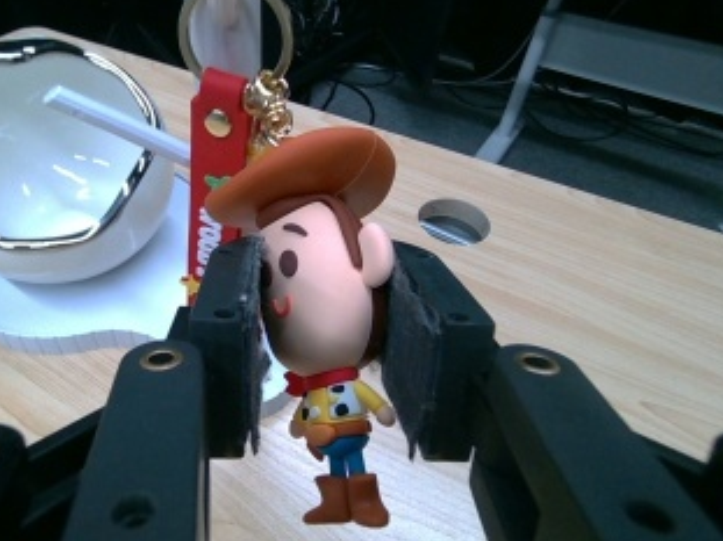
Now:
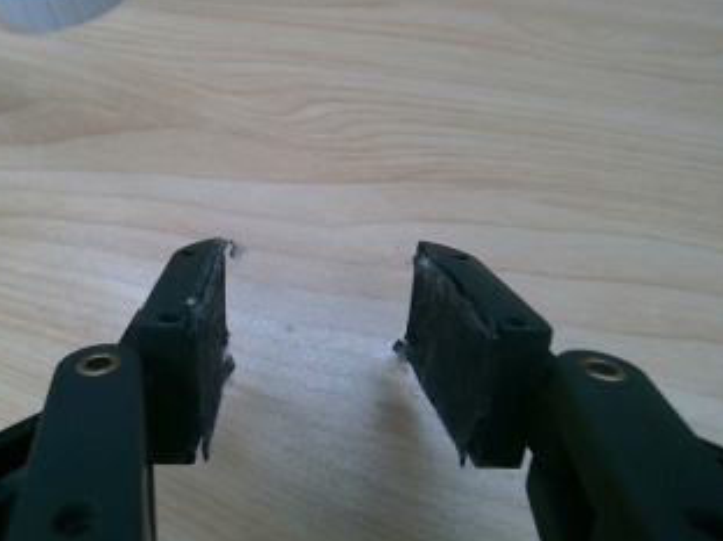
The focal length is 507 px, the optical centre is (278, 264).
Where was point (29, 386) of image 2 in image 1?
out of view
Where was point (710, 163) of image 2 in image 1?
out of view
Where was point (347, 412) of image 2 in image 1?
out of view
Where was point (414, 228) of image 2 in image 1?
out of view
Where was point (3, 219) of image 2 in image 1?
out of view
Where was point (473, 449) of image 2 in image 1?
on the gripper
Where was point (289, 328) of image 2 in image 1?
out of view
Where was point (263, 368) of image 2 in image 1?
out of view
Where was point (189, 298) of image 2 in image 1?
on the gripper
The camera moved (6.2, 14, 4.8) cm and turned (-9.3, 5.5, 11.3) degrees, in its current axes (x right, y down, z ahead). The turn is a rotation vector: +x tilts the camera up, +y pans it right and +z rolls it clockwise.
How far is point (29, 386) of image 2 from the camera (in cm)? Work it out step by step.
Match in image 1: out of view, so can't triangulate
Depth ≈ 12.4 cm
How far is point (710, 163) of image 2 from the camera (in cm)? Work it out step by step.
Match in image 1: out of view, so can't triangulate
Depth ≈ 15.6 cm
